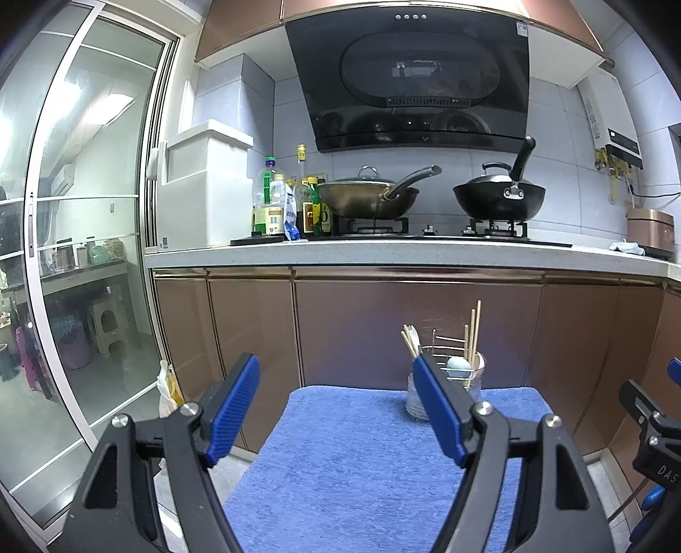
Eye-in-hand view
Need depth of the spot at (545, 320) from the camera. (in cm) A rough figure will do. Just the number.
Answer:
45
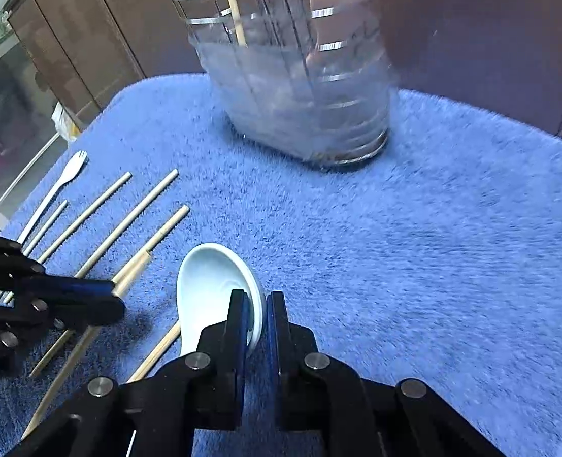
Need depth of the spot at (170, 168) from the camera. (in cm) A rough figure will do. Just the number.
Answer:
26
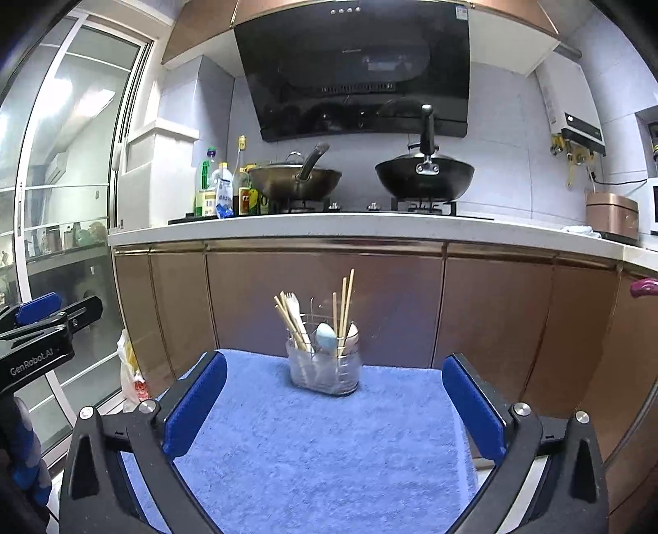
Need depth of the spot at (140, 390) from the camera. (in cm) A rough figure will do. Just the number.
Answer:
80
